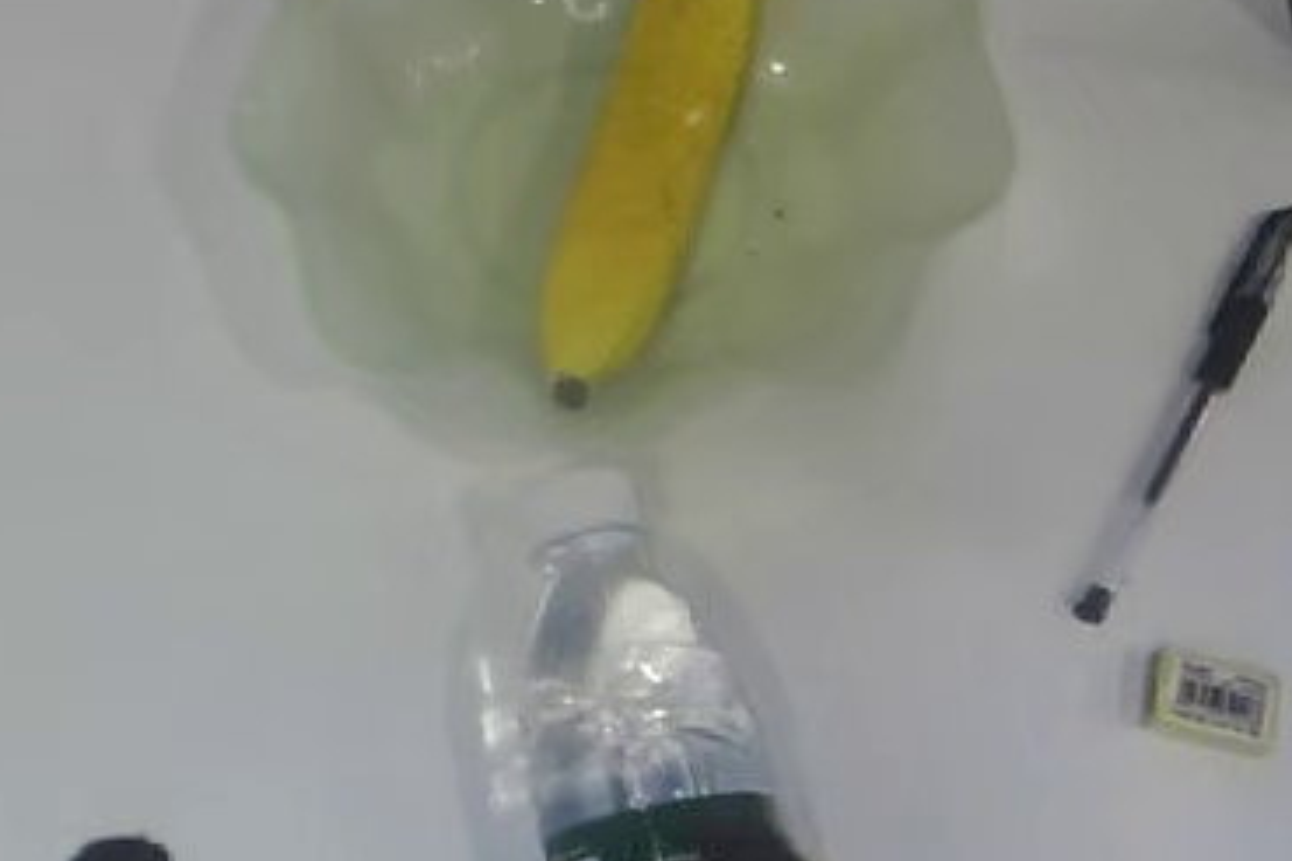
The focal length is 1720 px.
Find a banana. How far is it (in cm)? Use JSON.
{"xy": [653, 75], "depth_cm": 51.2}
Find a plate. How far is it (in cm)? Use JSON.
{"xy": [327, 110], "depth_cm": 52.3}
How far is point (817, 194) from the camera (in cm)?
52.8
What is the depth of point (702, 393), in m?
0.515
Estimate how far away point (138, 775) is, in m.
0.481
